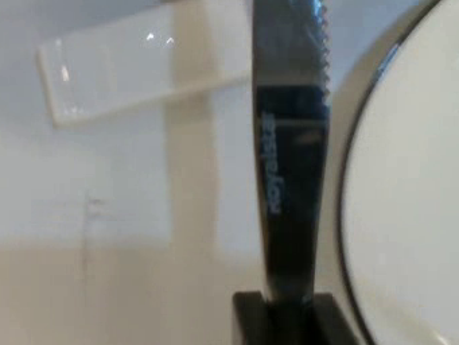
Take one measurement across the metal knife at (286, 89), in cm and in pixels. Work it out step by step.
Actual size ≈ 1.4 cm
Edges: (253, 89), (326, 89)
Apparent size = 326 - 253 = 73 px
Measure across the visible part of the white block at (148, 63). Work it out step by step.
Actual size ≈ 3.0 cm
Edges: (137, 15), (158, 100)
Apparent size = √((158 - 137)² + (100 - 15)²) = 88 px
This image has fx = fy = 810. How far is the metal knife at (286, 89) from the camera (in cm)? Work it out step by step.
Depth = focal length × actual size / apparent size = 810 × 1.4 / 73 = 15.5 cm
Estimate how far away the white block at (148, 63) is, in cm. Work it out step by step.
Depth = focal length × actual size / apparent size = 810 × 3.0 / 88 = 27.6 cm
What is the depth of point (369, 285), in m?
0.27
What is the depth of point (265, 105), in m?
0.16
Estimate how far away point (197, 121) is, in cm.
29.2
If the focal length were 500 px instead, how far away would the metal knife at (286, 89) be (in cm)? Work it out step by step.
Depth = focal length × actual size / apparent size = 500 × 1.4 / 73 = 9.6 cm
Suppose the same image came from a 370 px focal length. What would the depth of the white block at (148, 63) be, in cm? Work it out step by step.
Depth = focal length × actual size / apparent size = 370 × 3.0 / 88 = 12.6 cm
